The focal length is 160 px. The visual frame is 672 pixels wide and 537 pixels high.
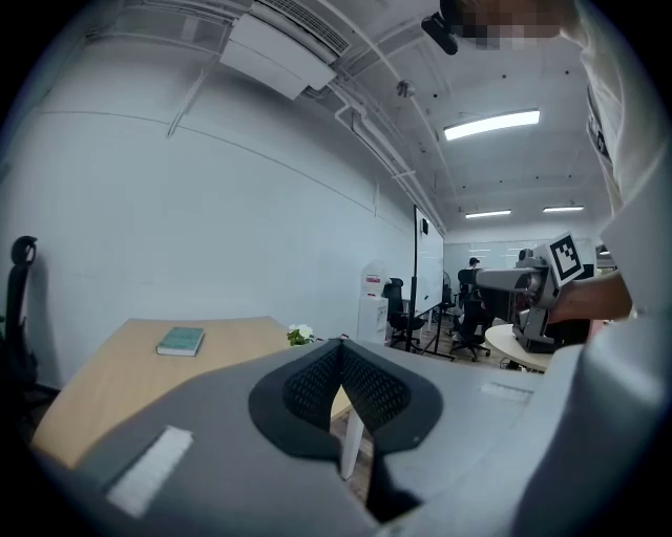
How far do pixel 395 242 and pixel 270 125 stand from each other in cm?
261.1

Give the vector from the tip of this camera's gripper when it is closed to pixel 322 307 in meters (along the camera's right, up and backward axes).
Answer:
(-0.166, -0.389, -1.525)

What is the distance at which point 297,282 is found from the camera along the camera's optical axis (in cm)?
142.4

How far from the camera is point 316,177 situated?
5.140ft

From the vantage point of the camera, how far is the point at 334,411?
344 mm

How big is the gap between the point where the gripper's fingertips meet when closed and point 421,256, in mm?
1201

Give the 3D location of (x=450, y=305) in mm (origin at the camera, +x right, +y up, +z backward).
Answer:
(3303, -1166, -4002)

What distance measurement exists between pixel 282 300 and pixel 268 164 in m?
1.208

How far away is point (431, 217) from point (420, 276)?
3.348 metres

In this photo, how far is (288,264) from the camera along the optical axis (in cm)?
135.5

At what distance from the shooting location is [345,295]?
74.68 inches

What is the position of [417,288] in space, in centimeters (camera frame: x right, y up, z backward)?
(55.6, -16.1, -103.7)

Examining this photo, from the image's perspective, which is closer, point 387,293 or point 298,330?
point 298,330

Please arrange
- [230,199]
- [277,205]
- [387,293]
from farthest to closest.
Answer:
[387,293] > [277,205] > [230,199]

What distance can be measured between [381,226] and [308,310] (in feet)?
5.952

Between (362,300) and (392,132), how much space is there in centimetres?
236.3

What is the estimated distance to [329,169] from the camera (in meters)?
1.695

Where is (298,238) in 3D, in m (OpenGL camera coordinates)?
(-0.361, 0.254, -1.431)

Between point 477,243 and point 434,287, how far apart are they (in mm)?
4325

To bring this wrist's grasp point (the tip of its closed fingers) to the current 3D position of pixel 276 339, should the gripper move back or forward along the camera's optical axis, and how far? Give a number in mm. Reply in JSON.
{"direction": "forward", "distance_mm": 658}

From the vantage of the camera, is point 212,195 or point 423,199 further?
point 423,199

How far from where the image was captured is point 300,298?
4.735 ft

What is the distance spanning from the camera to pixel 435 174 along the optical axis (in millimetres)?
3210

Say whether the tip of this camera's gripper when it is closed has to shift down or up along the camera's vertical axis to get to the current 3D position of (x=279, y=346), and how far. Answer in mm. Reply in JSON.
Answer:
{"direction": "down", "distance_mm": 334}

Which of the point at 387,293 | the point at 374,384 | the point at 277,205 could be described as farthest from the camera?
the point at 387,293

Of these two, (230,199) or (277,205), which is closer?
(230,199)

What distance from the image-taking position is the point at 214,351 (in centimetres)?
52.2
